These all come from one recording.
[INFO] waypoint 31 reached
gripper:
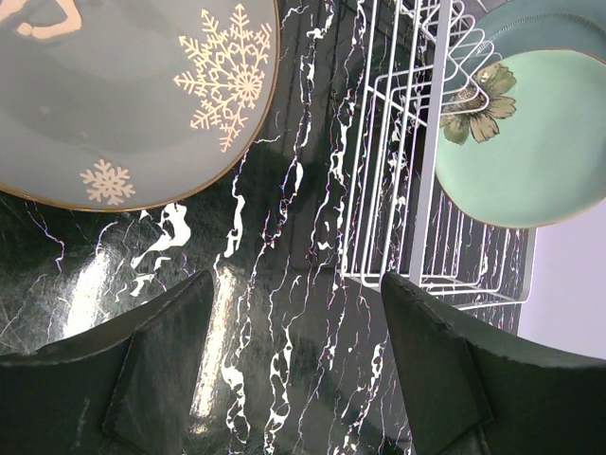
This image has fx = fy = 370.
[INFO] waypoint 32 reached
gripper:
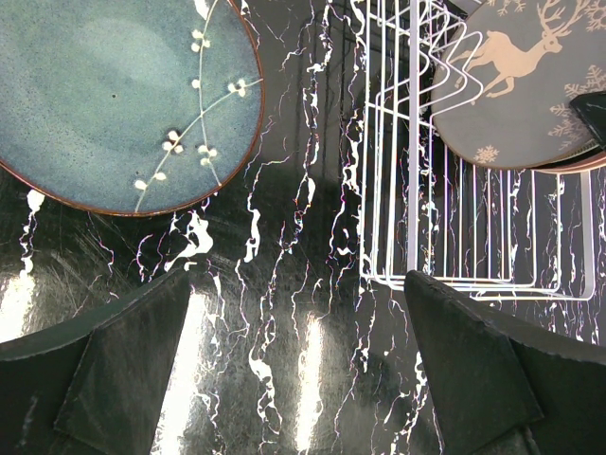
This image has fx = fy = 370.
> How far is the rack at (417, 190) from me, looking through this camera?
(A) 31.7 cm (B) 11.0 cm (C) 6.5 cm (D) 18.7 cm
A
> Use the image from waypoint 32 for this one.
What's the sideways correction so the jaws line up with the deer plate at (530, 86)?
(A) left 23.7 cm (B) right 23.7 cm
B
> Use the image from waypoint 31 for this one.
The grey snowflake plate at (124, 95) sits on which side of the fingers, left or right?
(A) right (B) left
B
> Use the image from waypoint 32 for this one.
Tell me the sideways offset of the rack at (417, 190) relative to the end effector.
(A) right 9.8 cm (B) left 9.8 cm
A
